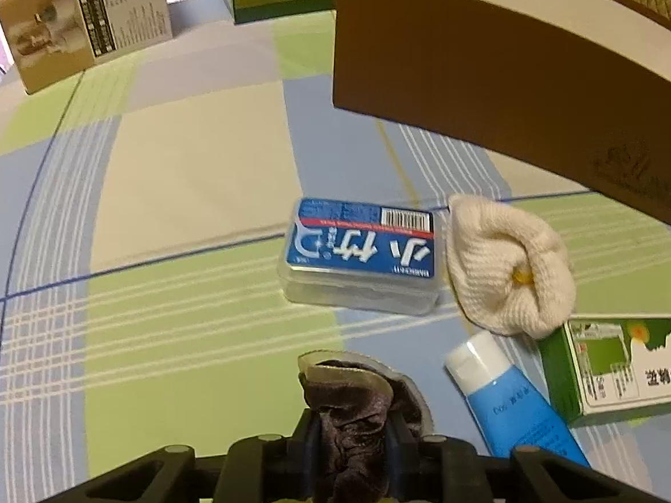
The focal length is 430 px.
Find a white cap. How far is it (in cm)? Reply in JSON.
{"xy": [481, 361], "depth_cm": 19.4}
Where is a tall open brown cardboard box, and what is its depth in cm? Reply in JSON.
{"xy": [538, 95], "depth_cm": 24.7}
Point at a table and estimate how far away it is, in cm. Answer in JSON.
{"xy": [149, 227], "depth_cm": 25.1}
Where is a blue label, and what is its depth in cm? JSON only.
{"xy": [364, 255], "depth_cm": 21.4}
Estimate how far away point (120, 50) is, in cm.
34.8
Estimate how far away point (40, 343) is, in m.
0.208
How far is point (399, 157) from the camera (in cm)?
29.3
